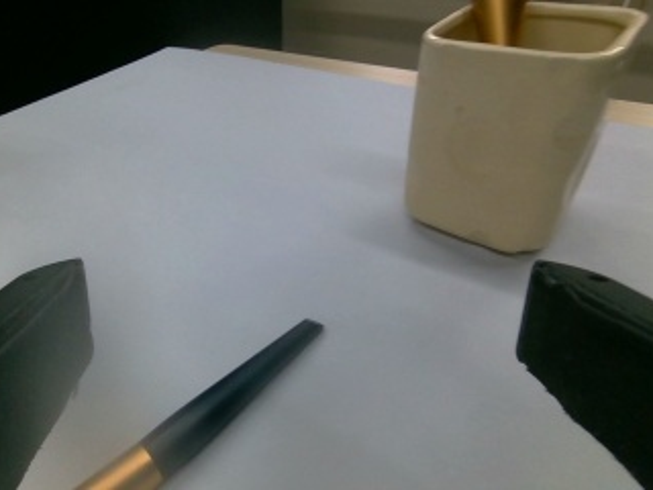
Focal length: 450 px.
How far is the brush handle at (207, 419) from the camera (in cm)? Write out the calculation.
Actual size ≈ 1.6 cm
Opposite edges: (193, 400), (218, 433)
Size in the image = √((218 − 193)² + (433 − 400)²) = 41 px
Distance = focal length × actual size ÷ size in the image = 450 × 1.6 ÷ 41 = 17.6 cm
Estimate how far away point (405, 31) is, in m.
1.450
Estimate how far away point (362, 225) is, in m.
0.278
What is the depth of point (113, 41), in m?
1.178
